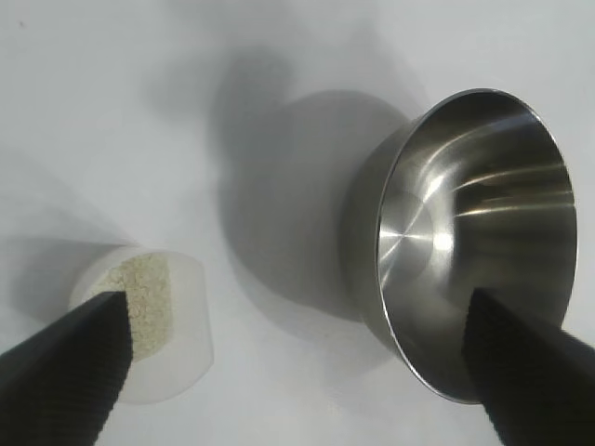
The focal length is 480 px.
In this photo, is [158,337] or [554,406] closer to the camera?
[554,406]

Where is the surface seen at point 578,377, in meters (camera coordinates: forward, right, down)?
(0.080, 0.045, 0.028)

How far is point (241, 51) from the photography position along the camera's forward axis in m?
0.35

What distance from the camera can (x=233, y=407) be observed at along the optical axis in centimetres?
34.4

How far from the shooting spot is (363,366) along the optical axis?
0.40 meters

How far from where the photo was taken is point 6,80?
0.887ft

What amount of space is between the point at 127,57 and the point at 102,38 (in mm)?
17

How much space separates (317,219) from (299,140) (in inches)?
2.51

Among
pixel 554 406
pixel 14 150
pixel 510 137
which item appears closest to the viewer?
pixel 554 406

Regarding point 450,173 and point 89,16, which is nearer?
point 89,16

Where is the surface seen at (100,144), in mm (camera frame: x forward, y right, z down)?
(297, -125, -41)

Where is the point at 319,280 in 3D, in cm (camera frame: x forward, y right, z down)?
(38.1, 1.3, 5.5)

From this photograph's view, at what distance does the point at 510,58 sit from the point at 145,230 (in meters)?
0.41

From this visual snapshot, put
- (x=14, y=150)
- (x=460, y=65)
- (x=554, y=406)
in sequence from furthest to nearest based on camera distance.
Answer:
(x=460, y=65), (x=14, y=150), (x=554, y=406)

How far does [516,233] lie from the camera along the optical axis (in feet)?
1.23

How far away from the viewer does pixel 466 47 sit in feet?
1.54

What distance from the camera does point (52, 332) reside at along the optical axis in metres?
0.10

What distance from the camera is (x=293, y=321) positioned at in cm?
36.9

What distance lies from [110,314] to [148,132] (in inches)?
8.78

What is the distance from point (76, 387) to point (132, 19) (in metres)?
0.27

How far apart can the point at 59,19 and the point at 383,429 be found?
38.8 centimetres

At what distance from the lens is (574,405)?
0.08 metres

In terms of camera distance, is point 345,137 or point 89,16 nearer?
point 89,16
